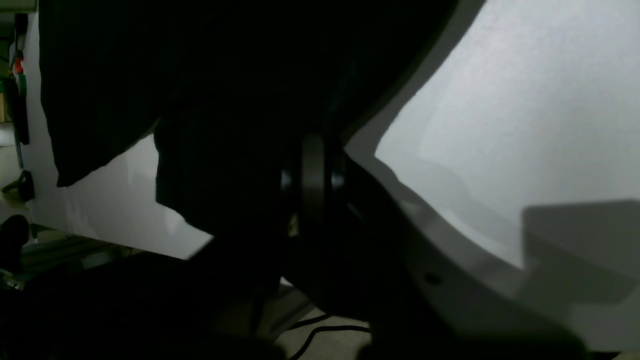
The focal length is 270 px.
How far apart are point x=584, y=224 and point x=536, y=154 in real space, point to point? Round it.
2 centimeters
How far apart are point x=527, y=130 and point x=532, y=277 in real space, point to point? Round it.
4 centimeters
How far apart are point x=570, y=169 and point x=616, y=182 in real space, point to point? Round it.
1 centimeter
How much distance separates the camera from point x=584, y=224? Round it.
7 centimeters
Point x=527, y=130 — depth? Round it.
8 centimeters
Along the viewing direction, how far away is point x=616, y=182? Round it.
7 centimeters
distance camera point x=570, y=169
Round it.
7 centimeters
In this picture, how far from the camera is point x=532, y=277? Round it.
8 centimeters
